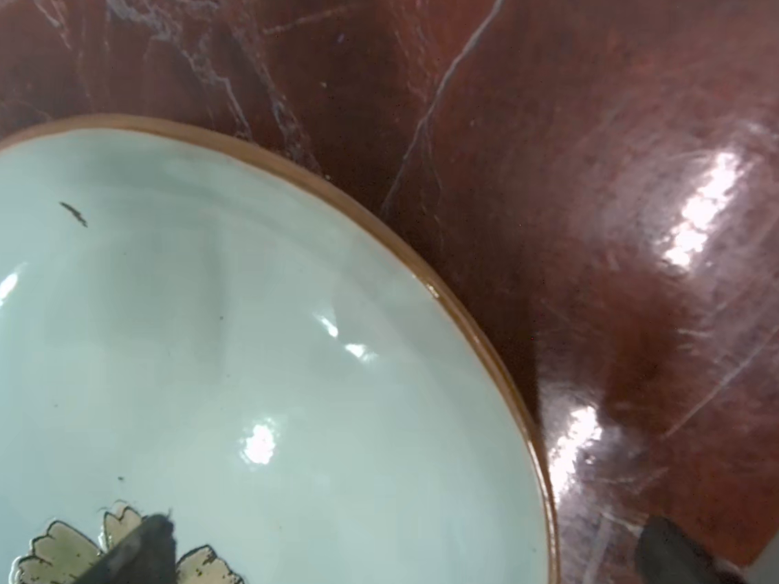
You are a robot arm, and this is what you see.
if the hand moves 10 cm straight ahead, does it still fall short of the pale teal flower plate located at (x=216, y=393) No
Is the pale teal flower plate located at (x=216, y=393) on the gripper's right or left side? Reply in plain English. In the photo, the pale teal flower plate located at (x=216, y=393) is found to the left of the gripper.
